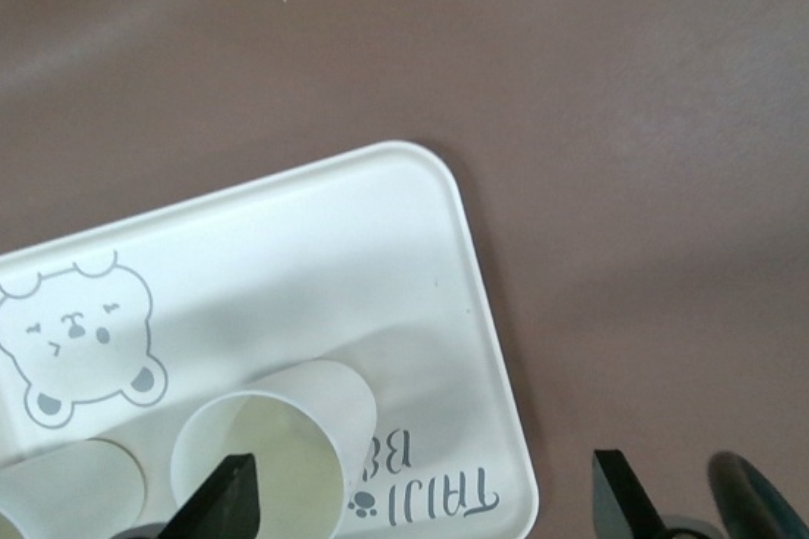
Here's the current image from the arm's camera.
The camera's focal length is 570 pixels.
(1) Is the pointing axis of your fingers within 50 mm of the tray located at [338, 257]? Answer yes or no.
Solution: no
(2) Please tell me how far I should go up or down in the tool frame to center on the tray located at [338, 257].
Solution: It's 41 mm up in the gripper's frame.
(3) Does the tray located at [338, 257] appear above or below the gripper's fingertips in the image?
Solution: The tray located at [338, 257] appears above the gripper's fingertips in the image.
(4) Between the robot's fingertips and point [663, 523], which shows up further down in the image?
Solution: In the image, point [663, 523] appears further down.
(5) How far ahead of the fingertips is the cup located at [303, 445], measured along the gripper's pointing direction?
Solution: 137 mm from the fingertips.
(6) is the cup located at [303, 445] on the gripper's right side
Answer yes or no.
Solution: no
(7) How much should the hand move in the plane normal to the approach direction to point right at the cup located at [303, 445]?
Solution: Shift 74 mm left and 61 mm down.
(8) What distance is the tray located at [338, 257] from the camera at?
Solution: I'd say 301 mm.
